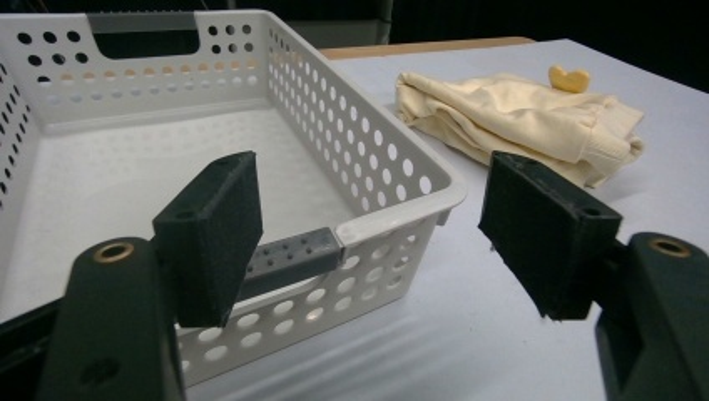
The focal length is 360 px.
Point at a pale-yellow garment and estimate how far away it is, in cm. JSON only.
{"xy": [490, 112], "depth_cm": 29.2}
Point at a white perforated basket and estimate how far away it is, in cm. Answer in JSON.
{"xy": [116, 126], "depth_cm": 30.9}
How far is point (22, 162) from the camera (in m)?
0.24
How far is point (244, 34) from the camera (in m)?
0.33
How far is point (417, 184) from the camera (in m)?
0.18
